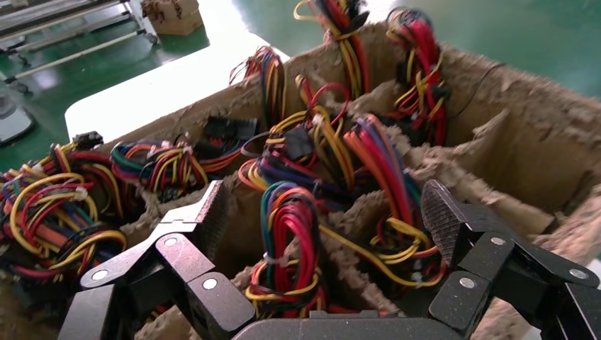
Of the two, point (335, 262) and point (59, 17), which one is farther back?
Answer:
Point (59, 17)
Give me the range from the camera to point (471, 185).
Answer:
205 mm
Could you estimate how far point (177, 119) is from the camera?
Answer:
269 mm
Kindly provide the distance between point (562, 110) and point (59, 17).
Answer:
2983 mm
